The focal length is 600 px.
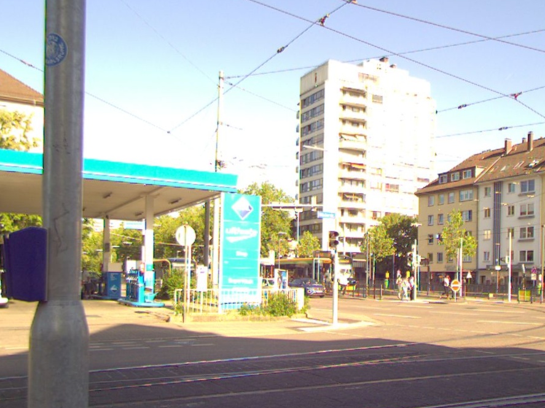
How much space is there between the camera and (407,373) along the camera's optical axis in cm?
800

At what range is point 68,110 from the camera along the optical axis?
1808 mm

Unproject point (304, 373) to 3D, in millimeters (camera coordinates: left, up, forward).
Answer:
(-425, -2187, 7919)

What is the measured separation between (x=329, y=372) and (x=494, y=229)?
73886mm

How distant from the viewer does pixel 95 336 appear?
14190 mm

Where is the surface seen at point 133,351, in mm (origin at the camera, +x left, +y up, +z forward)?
(2469, -2549, 10858)

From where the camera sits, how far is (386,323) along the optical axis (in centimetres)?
1775

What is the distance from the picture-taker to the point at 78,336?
1410cm

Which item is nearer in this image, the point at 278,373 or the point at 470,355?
the point at 278,373

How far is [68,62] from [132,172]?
21.6 m

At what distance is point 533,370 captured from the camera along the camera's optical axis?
27.1 ft

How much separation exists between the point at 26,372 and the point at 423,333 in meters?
8.93

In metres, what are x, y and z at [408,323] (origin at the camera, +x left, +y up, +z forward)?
(-4.02, -3.40, 17.36)

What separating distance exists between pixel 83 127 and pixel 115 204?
1219 inches

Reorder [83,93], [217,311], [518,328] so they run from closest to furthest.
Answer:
[83,93] → [518,328] → [217,311]

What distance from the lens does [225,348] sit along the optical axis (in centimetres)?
1080

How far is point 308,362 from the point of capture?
893 cm

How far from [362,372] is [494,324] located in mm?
10052

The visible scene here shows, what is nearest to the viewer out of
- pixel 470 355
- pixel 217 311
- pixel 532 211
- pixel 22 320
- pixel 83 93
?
pixel 83 93

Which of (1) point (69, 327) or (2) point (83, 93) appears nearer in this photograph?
(2) point (83, 93)

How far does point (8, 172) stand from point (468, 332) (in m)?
17.4

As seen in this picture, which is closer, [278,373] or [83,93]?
[83,93]

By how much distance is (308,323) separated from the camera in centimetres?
1733
